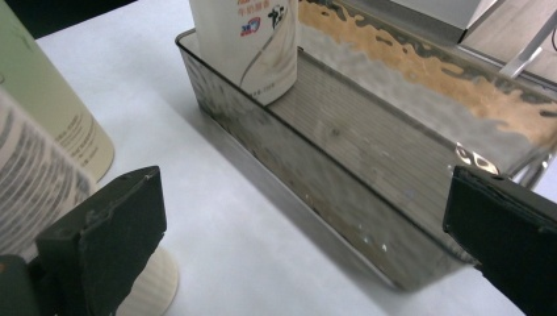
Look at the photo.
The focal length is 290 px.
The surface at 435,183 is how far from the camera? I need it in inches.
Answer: Approx. 9.6 inches
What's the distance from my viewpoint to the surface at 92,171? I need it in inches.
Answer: Approx. 9.4 inches
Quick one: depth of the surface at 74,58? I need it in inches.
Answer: Approx. 13.9 inches
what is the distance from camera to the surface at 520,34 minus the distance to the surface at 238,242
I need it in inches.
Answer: Approx. 49.3 inches
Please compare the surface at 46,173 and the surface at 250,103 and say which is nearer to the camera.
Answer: The surface at 46,173
